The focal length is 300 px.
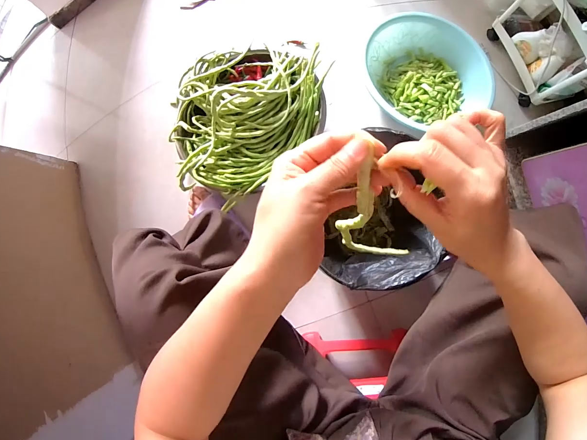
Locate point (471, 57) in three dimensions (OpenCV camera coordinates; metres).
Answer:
(0.442, -0.444, 0.596)

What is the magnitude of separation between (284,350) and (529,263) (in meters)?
0.405

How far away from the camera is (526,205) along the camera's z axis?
0.546m

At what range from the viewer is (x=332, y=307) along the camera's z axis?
72.9 cm

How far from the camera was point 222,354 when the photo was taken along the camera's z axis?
0.204m

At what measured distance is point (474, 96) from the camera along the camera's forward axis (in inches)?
24.44

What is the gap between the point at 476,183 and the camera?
14.7cm

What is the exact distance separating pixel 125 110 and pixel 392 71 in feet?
2.627

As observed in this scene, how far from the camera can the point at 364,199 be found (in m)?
0.233

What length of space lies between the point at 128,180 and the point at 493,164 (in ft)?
2.896

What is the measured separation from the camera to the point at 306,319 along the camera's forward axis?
71.8cm

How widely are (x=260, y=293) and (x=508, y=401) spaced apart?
340 millimetres

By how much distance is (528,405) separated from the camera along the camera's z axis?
0.790ft

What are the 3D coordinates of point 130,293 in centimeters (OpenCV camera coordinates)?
(-16.9, 7.0, 26.1)

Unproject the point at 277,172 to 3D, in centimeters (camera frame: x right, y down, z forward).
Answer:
(-1.2, -3.4, 21.2)

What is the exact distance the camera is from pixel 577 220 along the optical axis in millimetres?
262

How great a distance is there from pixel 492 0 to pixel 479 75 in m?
0.379
